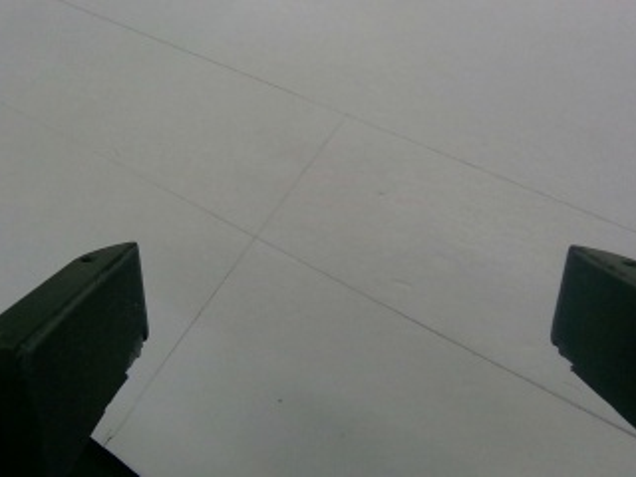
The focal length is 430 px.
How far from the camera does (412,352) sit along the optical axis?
0.604 ft

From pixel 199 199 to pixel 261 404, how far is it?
0.352 ft

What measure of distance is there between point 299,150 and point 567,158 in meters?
0.142

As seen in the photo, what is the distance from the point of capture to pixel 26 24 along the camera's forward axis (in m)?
0.295

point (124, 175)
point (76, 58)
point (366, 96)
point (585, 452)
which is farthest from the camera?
point (76, 58)

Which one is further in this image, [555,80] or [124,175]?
[555,80]

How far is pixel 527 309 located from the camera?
0.630 feet

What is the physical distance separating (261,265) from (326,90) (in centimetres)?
11.8

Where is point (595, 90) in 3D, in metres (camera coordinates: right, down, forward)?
(0.160, -0.085, 0.252)

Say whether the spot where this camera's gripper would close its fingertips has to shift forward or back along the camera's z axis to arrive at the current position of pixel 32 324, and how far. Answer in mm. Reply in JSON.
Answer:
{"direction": "back", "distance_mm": 53}

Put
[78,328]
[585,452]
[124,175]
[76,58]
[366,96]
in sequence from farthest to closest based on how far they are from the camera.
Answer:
[76,58]
[366,96]
[124,175]
[585,452]
[78,328]

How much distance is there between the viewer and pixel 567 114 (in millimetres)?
244

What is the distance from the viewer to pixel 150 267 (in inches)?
8.10

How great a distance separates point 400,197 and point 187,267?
11.1 centimetres

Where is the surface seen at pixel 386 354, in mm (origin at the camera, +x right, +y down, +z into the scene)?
(29, 49, 184)

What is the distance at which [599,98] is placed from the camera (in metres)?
0.249

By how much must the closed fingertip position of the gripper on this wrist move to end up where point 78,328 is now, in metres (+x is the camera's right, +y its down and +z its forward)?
(-0.044, 0.006, -0.045)

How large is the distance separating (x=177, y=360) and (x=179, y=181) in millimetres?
95

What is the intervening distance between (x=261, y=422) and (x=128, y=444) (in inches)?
2.13

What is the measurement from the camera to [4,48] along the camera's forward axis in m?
0.284

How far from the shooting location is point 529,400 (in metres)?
0.174

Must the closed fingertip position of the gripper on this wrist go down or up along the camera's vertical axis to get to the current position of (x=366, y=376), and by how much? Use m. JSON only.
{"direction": "down", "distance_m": 0.049}

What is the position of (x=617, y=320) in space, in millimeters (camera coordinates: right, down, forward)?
(55, 15, 79)

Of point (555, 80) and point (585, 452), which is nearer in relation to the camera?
point (585, 452)

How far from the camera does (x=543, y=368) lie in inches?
7.07

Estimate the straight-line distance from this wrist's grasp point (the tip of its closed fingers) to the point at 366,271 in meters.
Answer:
0.092

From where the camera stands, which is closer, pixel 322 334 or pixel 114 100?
pixel 322 334
